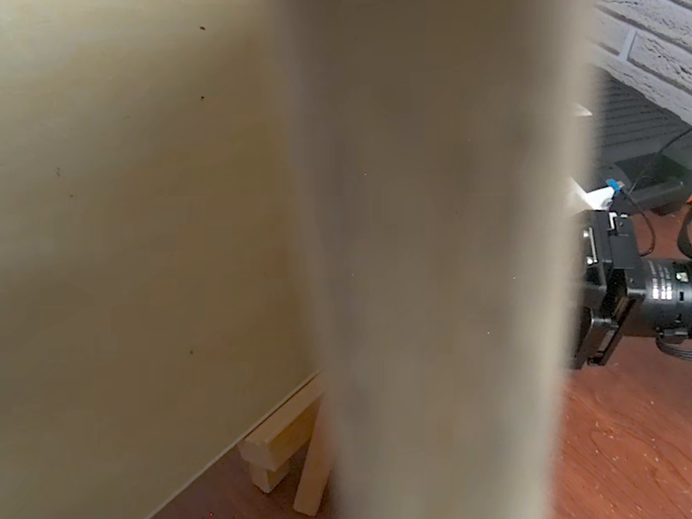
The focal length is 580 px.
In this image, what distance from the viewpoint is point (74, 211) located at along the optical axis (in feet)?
0.734

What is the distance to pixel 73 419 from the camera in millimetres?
263

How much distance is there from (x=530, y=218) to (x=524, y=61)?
0.011m

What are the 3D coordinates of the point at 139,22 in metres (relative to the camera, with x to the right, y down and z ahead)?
(-0.068, -0.077, 0.218)

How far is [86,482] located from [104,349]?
0.204ft

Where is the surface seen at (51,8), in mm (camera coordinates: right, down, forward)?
(-86, -72, 198)

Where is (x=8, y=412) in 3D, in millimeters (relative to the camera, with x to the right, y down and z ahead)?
(-115, 51, 236)

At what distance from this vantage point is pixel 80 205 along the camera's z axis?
8.85 inches

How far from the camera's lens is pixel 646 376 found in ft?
1.420

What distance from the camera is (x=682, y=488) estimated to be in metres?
0.365

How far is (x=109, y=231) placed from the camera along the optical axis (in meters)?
0.238

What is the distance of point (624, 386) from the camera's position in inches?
16.68

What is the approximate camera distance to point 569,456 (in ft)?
1.243

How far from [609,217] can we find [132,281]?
12.10 inches

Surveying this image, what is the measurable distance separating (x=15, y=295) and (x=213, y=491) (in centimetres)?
17.9

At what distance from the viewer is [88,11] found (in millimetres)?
206
